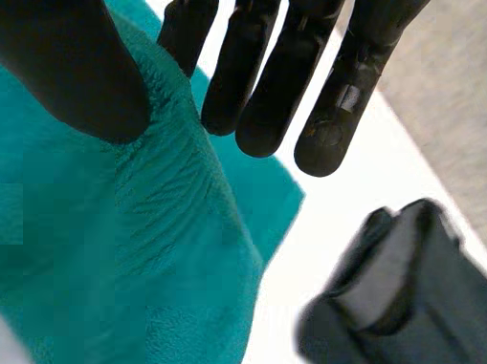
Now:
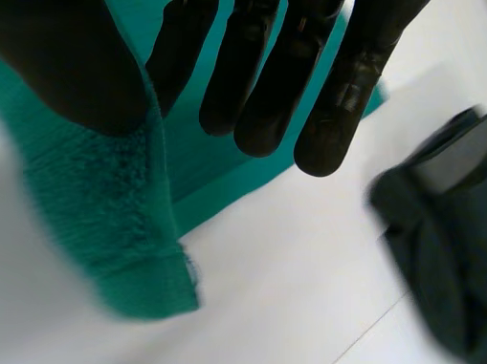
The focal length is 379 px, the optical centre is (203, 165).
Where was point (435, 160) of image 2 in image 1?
[358, 286]
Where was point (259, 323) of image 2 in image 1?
out of view
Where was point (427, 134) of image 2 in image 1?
[346, 243]
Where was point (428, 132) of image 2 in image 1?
[346, 240]
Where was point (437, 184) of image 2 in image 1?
[365, 315]
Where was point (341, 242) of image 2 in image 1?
out of view
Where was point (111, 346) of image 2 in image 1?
out of view
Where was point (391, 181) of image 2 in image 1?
[318, 317]
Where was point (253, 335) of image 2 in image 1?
out of view
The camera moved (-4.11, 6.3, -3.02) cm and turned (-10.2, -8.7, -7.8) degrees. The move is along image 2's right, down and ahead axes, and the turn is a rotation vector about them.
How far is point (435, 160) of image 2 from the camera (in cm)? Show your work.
Same point in image 1: (358, 286)
Lens distortion: small
Without the rotation = (358, 286) rotated by (10.2, 8.7, 7.8) degrees = (406, 245)
Shift in y = 245 - 160 = 85 px
Pixels from centre = 245 - 165 = 80 px
Depth = (focal length × move down - pixels from centre × move ahead) / shift = (379 × 6.3 - 80 × (-3.02)) / 85 = (2387.7 - (-241.6)) / 85 = 2629.3 / 85 = 30.9 cm
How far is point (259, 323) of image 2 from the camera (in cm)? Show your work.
Same point in image 1: out of view, so can't triangulate
Estimated depth ≈ 23.4 cm
